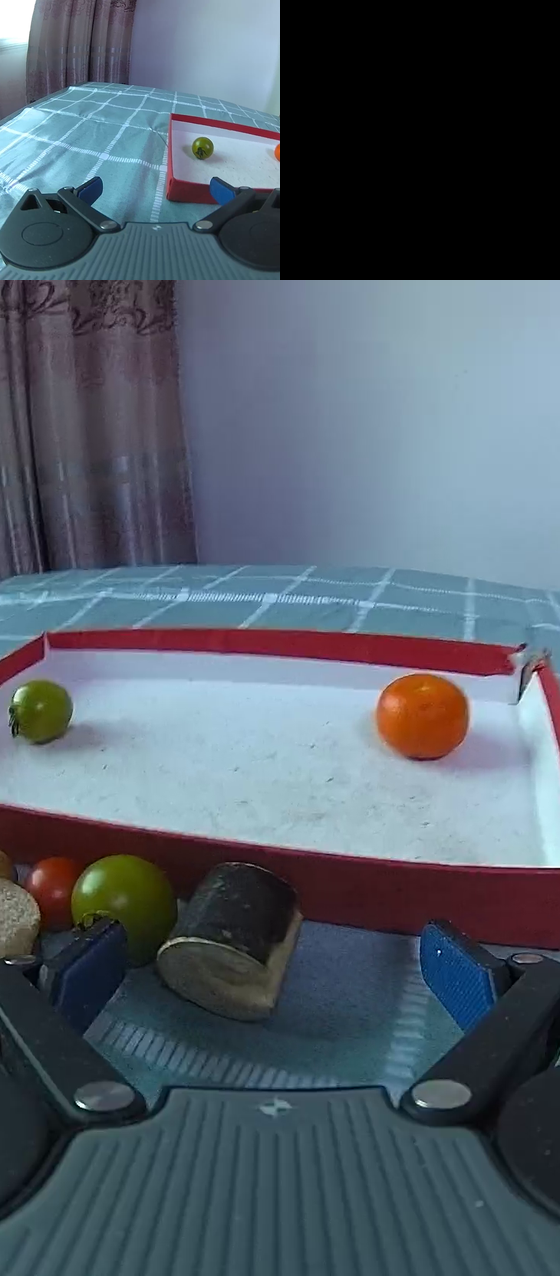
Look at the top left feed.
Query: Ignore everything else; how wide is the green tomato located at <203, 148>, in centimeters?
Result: Something like 3.6 centimeters.
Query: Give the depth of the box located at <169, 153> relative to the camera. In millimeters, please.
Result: The box located at <169, 153> sits about 210 millimeters away.
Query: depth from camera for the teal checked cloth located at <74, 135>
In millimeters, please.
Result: 267 millimeters, roughly.
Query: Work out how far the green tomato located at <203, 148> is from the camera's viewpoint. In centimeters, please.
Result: 24.4 centimeters, roughly.
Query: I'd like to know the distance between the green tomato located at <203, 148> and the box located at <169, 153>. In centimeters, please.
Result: Around 6.5 centimeters.
